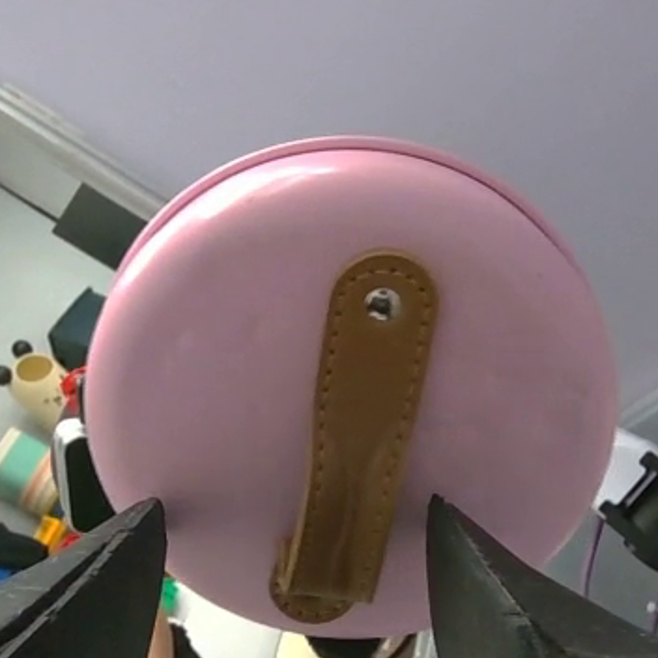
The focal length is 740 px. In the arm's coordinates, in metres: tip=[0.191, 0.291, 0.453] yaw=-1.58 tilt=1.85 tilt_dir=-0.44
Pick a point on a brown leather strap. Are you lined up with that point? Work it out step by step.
Brown leather strap: at (382, 316)
Where the gripper would land, going straight down: (292, 515)
Error right in the picture: about 0.045 m
Error up in the picture: about -0.011 m (measured in the arm's xy plane; from this camera angle, the point appears above the landing spot)
Picture right, in the arm's axes = (cos(yaw), sin(yaw)) = (cos(-1.58), sin(-1.58)) = (-0.009, -1.000)
Picture up, in the arm's axes = (-sin(yaw), cos(yaw)) = (1.000, -0.009)
Move = error right * picture right + error up * picture up = 0.045 * (-0.009, -1.000) + (-0.011) * (1.000, -0.009) = (-0.011, -0.045) m
Goal = tip + move = (0.191, 0.291) + (-0.011, -0.045) = (0.180, 0.246) m
Length of the move = sqrt((-0.011)^2 + (-0.045)^2) = 0.046 m
Lined up (within 0.02 m)? 0.046 >= 0.02, so no
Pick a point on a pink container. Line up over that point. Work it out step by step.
Pink container: at (206, 343)
Where the gripper would land, going straight down: (292, 515)
Error right in the picture: about 0.023 m (measured in the arm's xy plane; from this camera angle, the point appears left of the landing spot)
Error up in the picture: about -0.007 m (measured in the arm's xy plane; from this camera angle, the point appears above the landing spot)
Picture right, in the arm's axes = (cos(yaw), sin(yaw)) = (cos(-1.58), sin(-1.58)) = (-0.009, -1.000)
Picture up, in the arm's axes = (-sin(yaw), cos(yaw)) = (1.000, -0.009)
Move = error right * picture right + error up * picture up = 0.023 * (-0.009, -1.000) + (-0.007) * (1.000, -0.009) = (-0.007, -0.023) m
Goal = tip + move = (0.191, 0.291) + (-0.007, -0.023) = (0.184, 0.268) m
Length of the move = sqrt((-0.007)^2 + (-0.023)^2) = 0.024 m
Lined up before moving (within 0.02 m)? 0.024 >= 0.02, so no
